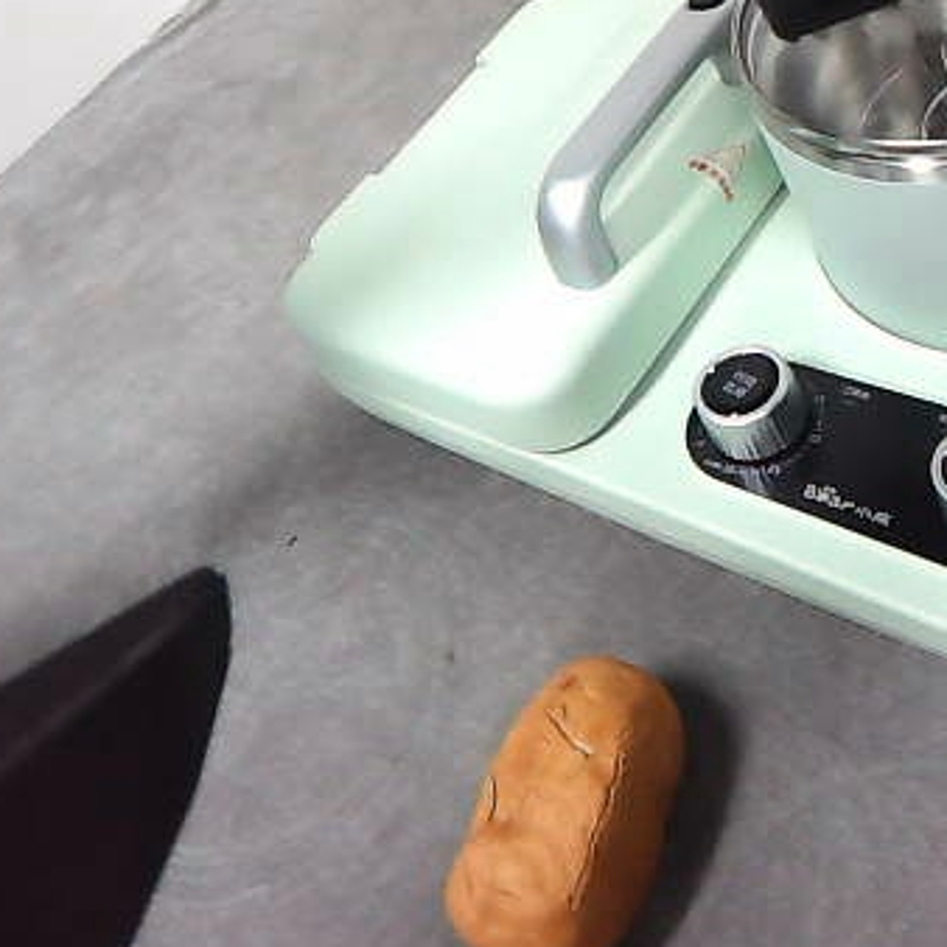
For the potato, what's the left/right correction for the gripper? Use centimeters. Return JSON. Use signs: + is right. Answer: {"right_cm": -1.7}
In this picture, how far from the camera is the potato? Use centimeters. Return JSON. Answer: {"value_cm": 35.8}
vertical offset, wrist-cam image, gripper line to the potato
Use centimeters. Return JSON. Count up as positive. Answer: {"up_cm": -20.6}
